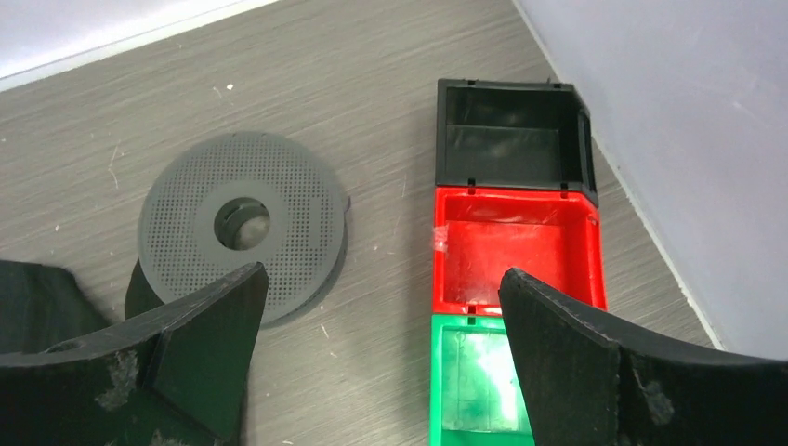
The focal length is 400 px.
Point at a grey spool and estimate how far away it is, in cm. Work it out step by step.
Location: (244, 171)
Endpoints: (145, 200), (345, 249)
Span in pixels = √((345 − 145)² + (249 − 200)²) = 206 px
Physical span ≈ 20.3 cm
Depth = focal length × physical span ÷ span in pixels = 400 × 20.3 ÷ 206 = 39.4 cm
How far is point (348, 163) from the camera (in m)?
0.481
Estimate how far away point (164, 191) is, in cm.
39.5
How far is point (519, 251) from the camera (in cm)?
44.9
